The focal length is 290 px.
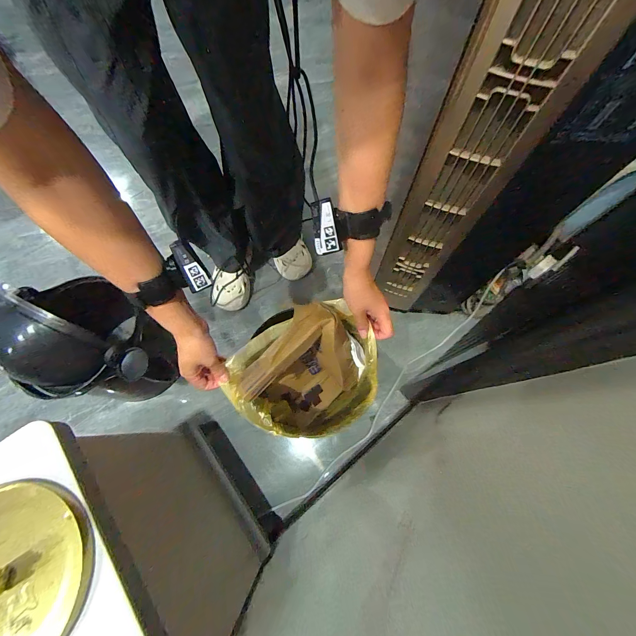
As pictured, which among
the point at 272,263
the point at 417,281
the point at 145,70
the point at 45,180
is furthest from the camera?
the point at 272,263

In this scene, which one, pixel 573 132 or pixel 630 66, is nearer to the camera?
pixel 630 66

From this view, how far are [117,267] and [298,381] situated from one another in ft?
1.250

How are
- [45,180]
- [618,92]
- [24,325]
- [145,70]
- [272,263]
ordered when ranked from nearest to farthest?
[45,180]
[618,92]
[145,70]
[24,325]
[272,263]

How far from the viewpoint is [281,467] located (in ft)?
2.402

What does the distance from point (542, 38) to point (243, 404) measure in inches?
22.20

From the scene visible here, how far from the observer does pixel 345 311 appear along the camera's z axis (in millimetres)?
499

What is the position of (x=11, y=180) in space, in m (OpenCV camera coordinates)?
(-0.262, -0.118, 0.247)

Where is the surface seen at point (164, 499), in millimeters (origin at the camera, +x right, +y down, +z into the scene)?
(-295, 348, 555)

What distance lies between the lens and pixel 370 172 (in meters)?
0.340

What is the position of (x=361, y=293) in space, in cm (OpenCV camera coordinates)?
(6.5, -3.7, 43.2)

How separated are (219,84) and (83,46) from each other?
0.538 feet

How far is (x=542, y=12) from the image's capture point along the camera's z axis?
24.5 centimetres

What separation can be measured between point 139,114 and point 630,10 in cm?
53.9

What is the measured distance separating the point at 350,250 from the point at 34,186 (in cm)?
33.8

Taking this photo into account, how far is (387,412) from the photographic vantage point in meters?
0.756

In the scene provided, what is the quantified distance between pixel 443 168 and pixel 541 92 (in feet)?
0.407

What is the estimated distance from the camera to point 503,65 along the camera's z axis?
0.927ft

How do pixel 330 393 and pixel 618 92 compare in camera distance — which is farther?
pixel 330 393

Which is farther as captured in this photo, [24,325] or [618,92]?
[24,325]

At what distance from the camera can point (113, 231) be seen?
303 mm

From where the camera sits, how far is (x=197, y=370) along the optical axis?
44.0 centimetres

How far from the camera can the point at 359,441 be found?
732 millimetres
